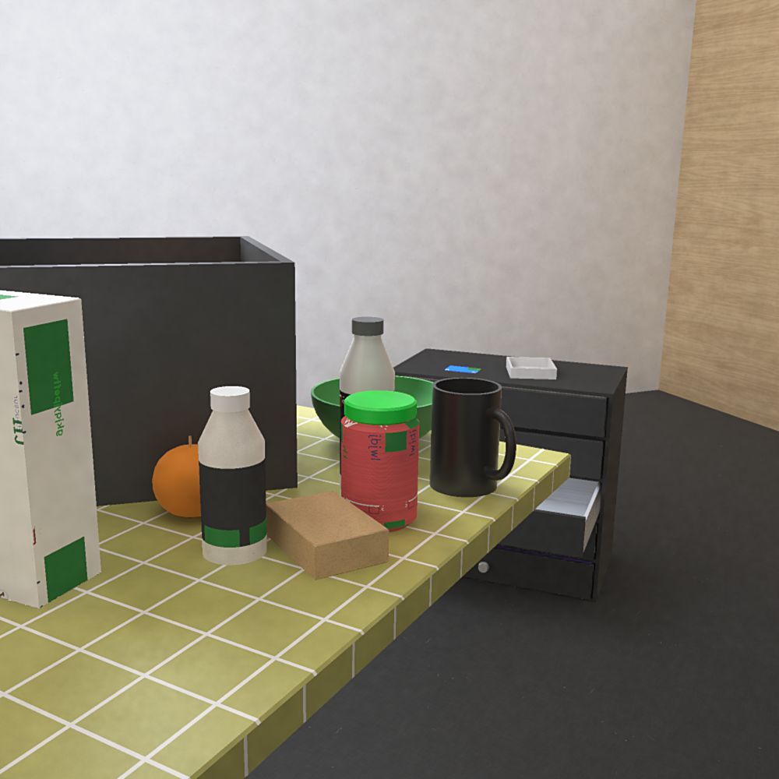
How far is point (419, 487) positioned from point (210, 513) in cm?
24.7

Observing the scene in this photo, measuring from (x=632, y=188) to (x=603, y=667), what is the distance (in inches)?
104.80

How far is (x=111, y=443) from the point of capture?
2.595 feet

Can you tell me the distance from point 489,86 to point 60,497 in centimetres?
331.5

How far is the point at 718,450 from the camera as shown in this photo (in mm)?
3424

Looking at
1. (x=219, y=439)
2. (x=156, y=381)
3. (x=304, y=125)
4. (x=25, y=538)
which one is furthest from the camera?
(x=304, y=125)

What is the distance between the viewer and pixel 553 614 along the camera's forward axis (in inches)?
84.73

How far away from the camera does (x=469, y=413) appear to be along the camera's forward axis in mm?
816

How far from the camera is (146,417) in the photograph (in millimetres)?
794

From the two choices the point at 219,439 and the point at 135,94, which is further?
the point at 135,94

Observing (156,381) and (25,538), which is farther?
(156,381)

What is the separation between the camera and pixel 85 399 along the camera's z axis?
634 millimetres

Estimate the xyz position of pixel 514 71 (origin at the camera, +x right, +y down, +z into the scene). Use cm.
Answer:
(51.9, -132.2, 362.0)

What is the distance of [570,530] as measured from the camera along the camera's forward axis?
1.94m

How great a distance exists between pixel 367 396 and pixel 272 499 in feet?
0.49

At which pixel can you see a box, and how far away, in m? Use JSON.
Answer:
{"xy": [326, 534], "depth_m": 0.678}

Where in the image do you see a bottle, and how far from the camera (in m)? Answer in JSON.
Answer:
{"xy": [232, 481], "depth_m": 0.671}

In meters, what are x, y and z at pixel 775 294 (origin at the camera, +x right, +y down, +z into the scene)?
(1.615, -0.396, 3.646)

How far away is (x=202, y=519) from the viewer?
0.69m
